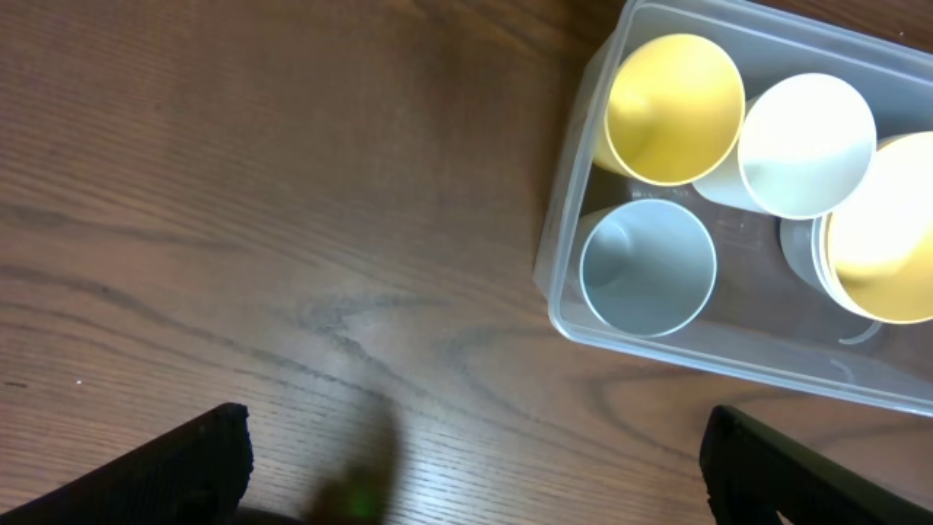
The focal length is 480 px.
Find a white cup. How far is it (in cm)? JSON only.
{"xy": [792, 172], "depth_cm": 26.9}
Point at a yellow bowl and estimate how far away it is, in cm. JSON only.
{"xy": [879, 238], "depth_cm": 33.3}
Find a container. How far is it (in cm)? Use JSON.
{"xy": [773, 336], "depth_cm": 36.2}
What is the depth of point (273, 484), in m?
0.347
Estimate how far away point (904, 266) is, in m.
0.331
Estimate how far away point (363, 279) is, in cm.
33.2
